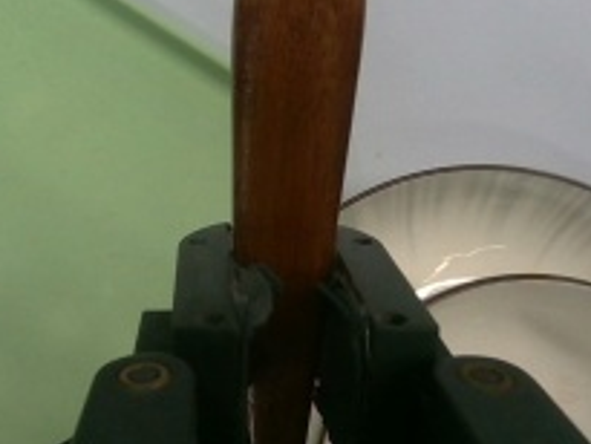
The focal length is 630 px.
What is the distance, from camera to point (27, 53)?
0.772 feet

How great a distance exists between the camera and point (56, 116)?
0.766 feet

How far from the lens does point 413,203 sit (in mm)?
219

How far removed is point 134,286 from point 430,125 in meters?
0.129

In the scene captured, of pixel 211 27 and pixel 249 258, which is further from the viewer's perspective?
pixel 211 27

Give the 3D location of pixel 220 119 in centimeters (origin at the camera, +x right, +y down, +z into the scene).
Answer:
(-2.9, -3.9, 23.9)

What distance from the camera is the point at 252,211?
79mm

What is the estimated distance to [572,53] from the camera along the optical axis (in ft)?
0.842

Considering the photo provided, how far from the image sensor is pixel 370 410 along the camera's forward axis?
0.074 meters

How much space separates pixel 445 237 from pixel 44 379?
0.504 feet

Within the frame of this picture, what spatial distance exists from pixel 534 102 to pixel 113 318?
18.0 cm

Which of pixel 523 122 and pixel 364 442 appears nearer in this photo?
pixel 364 442

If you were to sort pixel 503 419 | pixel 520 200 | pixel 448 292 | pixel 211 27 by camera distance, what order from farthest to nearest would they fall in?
1. pixel 211 27
2. pixel 520 200
3. pixel 448 292
4. pixel 503 419

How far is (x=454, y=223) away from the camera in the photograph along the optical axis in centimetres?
22.3

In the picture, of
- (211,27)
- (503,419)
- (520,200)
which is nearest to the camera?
(503,419)

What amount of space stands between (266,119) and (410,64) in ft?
0.621

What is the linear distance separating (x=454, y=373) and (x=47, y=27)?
0.727ft

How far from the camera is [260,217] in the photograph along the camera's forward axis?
0.079 metres

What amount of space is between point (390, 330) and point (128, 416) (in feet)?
0.100

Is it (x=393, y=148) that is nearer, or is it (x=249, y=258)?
(x=249, y=258)

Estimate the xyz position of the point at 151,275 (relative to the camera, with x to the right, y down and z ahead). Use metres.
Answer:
(-0.054, 0.020, 0.230)

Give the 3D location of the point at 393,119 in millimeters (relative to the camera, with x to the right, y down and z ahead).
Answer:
(37, -39, 248)

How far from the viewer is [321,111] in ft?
0.243
